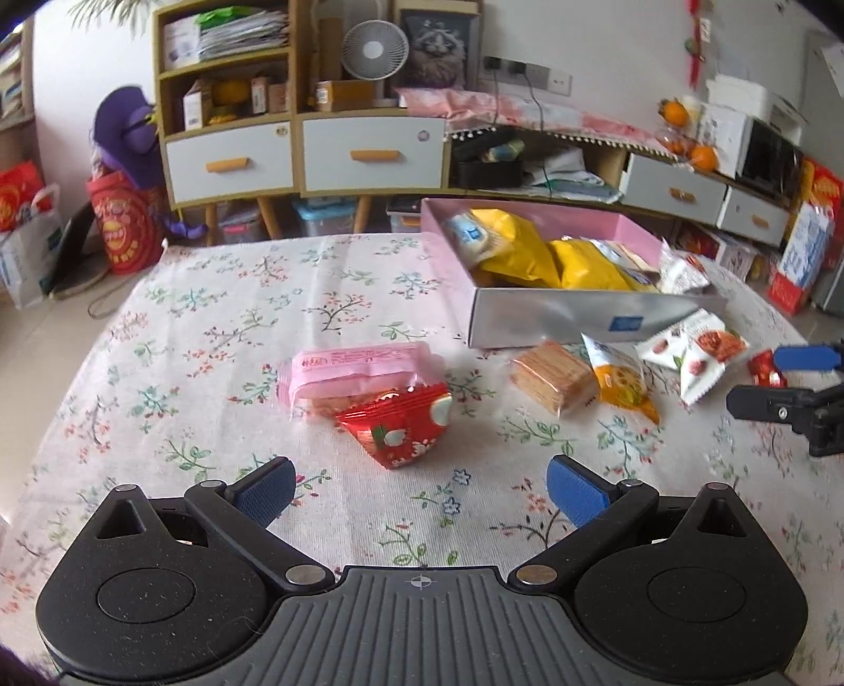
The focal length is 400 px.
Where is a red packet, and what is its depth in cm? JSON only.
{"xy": [401, 428], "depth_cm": 16.5}
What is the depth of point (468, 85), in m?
1.006
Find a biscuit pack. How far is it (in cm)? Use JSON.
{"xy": [552, 378], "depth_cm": 22.3}
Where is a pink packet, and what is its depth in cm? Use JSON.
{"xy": [359, 370], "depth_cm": 20.8}
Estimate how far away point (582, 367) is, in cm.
23.0
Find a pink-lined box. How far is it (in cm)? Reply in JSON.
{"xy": [596, 317], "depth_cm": 26.3}
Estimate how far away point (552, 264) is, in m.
0.308
